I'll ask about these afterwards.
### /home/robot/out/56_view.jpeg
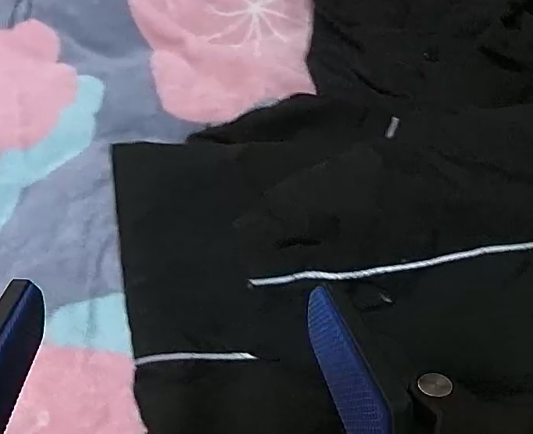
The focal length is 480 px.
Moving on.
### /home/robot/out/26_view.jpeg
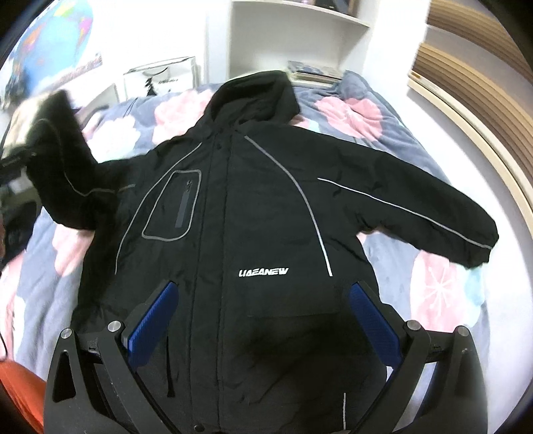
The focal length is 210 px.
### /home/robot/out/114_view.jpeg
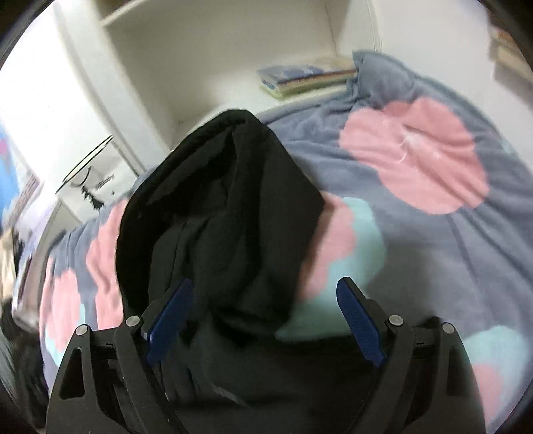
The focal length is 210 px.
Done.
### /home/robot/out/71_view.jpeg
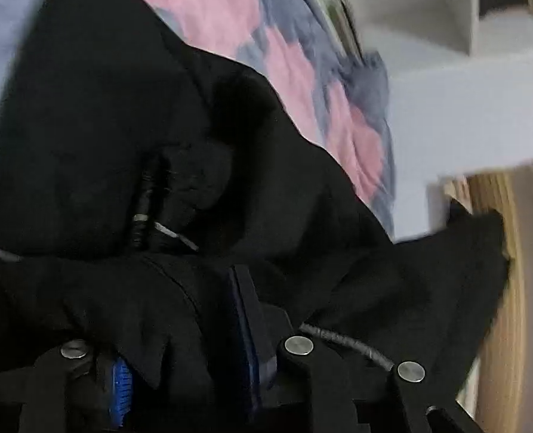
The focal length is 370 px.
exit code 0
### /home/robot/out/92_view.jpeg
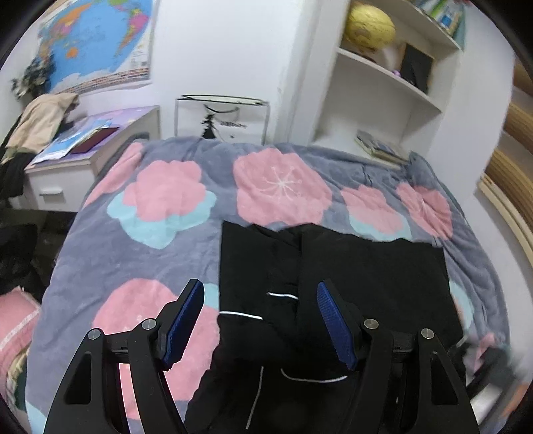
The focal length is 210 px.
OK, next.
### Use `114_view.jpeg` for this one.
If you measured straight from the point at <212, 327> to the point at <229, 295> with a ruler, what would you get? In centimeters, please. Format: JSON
{"value_cm": 3.6}

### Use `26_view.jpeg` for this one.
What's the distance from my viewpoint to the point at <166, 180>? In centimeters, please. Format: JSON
{"value_cm": 40.5}

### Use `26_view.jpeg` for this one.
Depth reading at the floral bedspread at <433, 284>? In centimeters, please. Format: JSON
{"value_cm": 30.8}

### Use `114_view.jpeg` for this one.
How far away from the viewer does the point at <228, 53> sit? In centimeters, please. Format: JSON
{"value_cm": 42.9}

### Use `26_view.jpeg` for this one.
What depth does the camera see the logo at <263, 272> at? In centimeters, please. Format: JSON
{"value_cm": 30.3}

